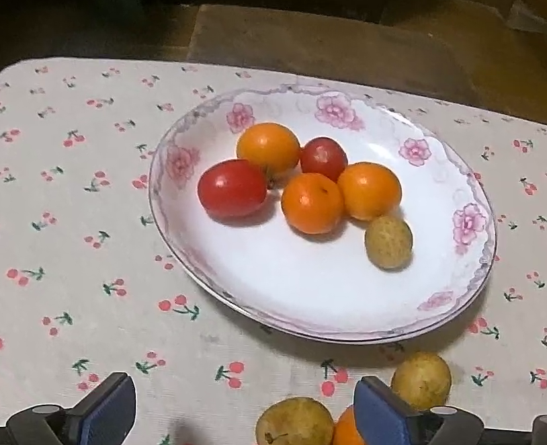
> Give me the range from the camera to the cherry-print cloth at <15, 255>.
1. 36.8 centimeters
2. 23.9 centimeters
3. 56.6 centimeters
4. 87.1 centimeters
2
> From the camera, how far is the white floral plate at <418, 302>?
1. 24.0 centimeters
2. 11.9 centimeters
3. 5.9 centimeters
1
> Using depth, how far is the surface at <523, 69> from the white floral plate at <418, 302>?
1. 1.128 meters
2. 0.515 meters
1
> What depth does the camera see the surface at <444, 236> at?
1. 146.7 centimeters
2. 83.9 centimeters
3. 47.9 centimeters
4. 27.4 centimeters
4
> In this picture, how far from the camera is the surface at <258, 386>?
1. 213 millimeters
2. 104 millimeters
1
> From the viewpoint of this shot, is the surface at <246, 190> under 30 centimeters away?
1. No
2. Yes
2
